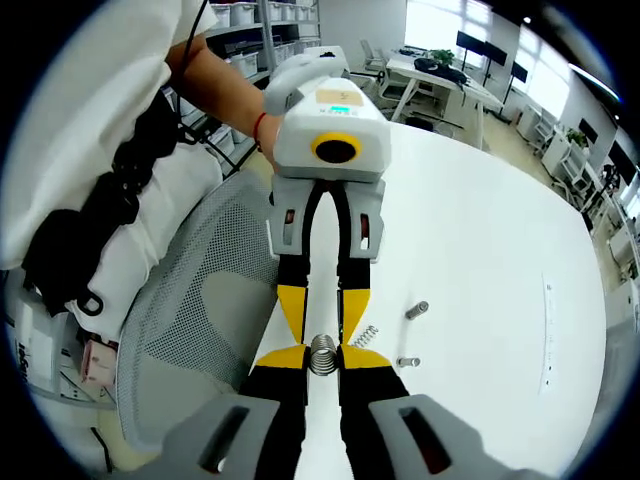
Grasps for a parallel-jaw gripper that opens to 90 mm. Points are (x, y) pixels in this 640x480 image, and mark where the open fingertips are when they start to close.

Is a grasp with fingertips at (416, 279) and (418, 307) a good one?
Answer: No

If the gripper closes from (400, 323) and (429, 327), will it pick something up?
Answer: No

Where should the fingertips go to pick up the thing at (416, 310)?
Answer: [[410, 300], [422, 321]]

